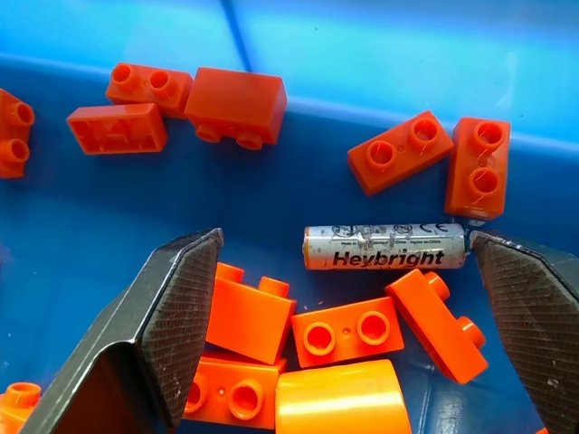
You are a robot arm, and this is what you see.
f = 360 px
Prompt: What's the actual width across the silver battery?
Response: 0.6 inches

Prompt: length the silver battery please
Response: That's around 2.1 inches.

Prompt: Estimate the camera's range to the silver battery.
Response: It's about 4.6 inches away.

